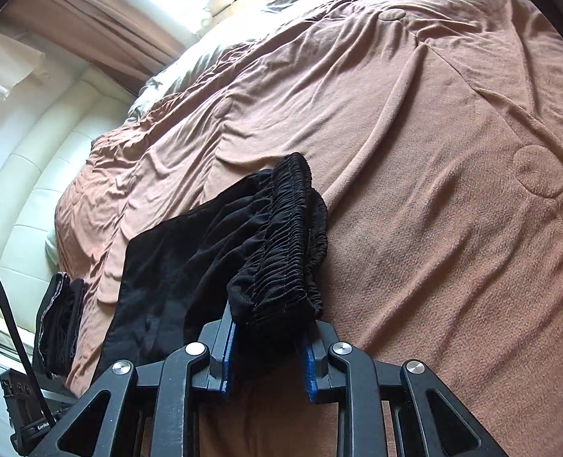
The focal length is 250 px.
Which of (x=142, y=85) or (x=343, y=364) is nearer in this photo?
(x=343, y=364)

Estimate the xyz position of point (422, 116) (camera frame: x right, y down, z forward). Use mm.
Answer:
(148, -117, 212)

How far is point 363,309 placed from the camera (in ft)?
0.54

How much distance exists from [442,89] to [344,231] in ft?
0.69

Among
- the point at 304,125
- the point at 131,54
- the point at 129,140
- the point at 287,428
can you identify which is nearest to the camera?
the point at 287,428

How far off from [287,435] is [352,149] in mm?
265

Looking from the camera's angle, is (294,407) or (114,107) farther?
(114,107)

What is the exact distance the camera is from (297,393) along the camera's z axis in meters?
0.16

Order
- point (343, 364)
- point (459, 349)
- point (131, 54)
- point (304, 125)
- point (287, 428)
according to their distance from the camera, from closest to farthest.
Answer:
point (343, 364) → point (459, 349) → point (287, 428) → point (304, 125) → point (131, 54)

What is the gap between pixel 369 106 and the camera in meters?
0.26

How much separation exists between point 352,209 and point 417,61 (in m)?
0.25

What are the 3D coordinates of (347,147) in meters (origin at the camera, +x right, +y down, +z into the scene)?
(0.069, -0.085, 0.246)

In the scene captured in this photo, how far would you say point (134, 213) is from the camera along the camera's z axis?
57.6cm

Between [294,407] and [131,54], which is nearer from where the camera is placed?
[294,407]

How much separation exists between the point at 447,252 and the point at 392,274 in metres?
0.04

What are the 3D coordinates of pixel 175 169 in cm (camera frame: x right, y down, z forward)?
(-24.5, -14.0, 53.5)

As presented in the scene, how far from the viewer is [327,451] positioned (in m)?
0.12

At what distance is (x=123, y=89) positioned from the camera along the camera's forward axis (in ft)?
4.28

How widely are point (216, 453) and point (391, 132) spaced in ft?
1.16

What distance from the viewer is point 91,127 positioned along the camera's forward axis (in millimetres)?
1098

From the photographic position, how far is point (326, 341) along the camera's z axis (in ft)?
0.28

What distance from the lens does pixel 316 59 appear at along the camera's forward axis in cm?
39.0

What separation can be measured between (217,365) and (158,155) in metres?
0.69
